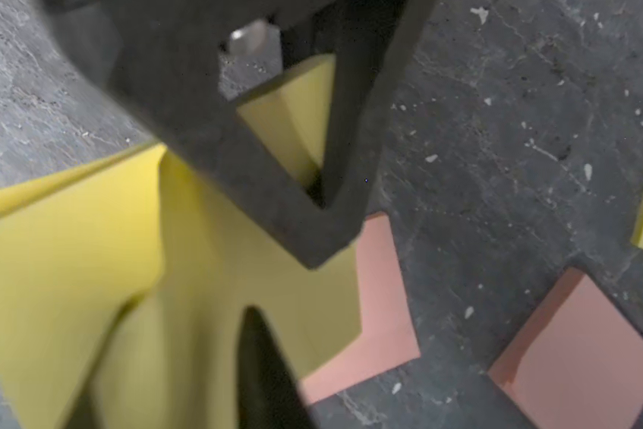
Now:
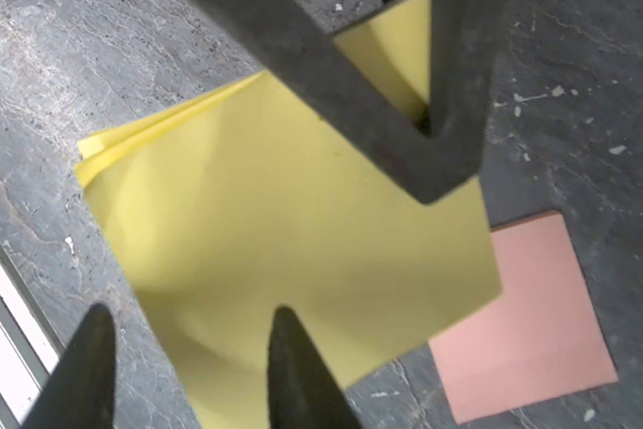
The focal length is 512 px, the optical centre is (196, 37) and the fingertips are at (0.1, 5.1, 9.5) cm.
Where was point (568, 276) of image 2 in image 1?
[389, 269]
